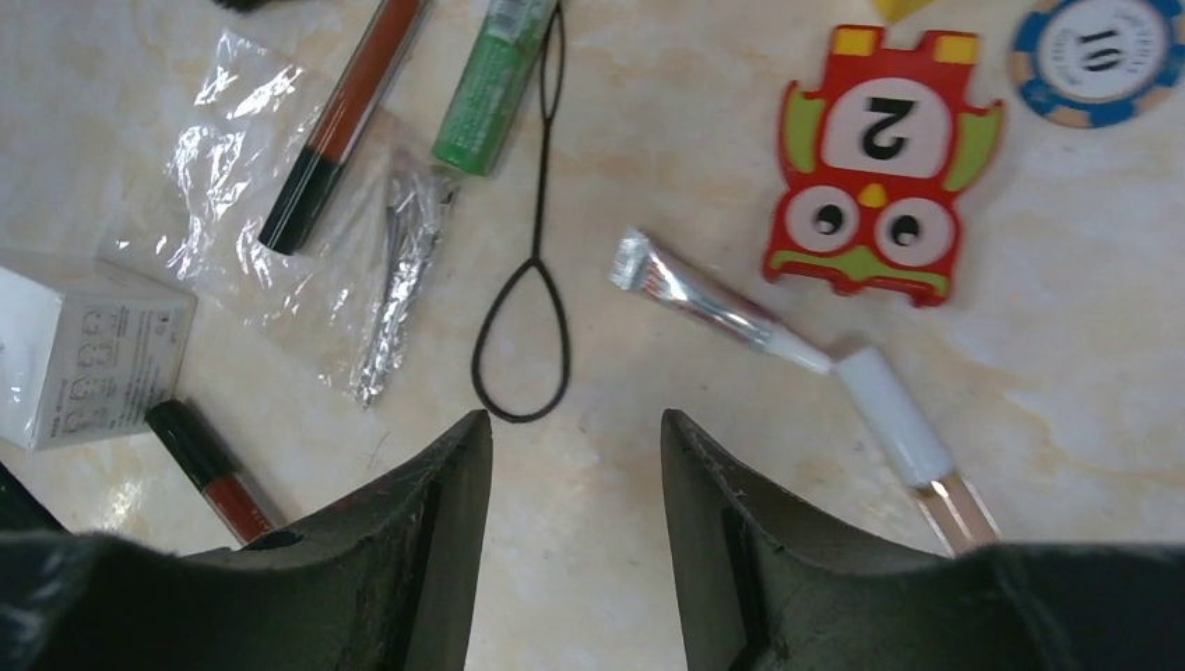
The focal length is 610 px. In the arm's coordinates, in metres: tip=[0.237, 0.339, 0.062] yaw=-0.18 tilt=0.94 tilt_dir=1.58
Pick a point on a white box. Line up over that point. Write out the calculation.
White box: at (92, 322)
Spot straight below the gripper: (616, 410)
Error right in the picture ≈ -0.173 m
Error up in the picture ≈ 0.029 m
Picture right, in the arm's axes = (cos(yaw), sin(yaw)) = (cos(-0.18), sin(-0.18)) = (0.984, -0.179)
Picture up, in the arm's axes = (-sin(yaw), cos(yaw)) = (0.179, 0.984)
Move = error right * picture right + error up * picture up = -0.173 * (0.984, -0.179) + 0.029 * (0.179, 0.984) = (-0.165, 0.060) m
New position = tip + move = (0.237, 0.339) + (-0.165, 0.060) = (0.072, 0.399) m
Distance to move = sqrt((-0.165)^2 + 0.060^2) = 0.176 m
Lined up before moving (within 0.02 m)? 0.176 >= 0.02, so no
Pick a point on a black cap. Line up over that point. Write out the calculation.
Black cap: at (186, 436)
Spot straight below the gripper: (616, 410)
Error right in the picture ≈ -0.164 m
Error up in the picture ≈ -0.013 m
Picture right, in the arm's axes = (cos(yaw), sin(yaw)) = (cos(-0.18), sin(-0.18)) = (0.984, -0.179)
Picture up, in the arm's axes = (-sin(yaw), cos(yaw)) = (0.179, 0.984)
Move = error right * picture right + error up * picture up = -0.164 * (0.984, -0.179) + (-0.013) * (0.179, 0.984) = (-0.164, 0.017) m
New position = tip + move = (0.237, 0.339) + (-0.164, 0.017) = (0.073, 0.356) m
Distance to move = sqrt((-0.164)^2 + 0.017^2) = 0.165 m
Lined up before moving (within 0.02 m)? 0.165 >= 0.02, so no
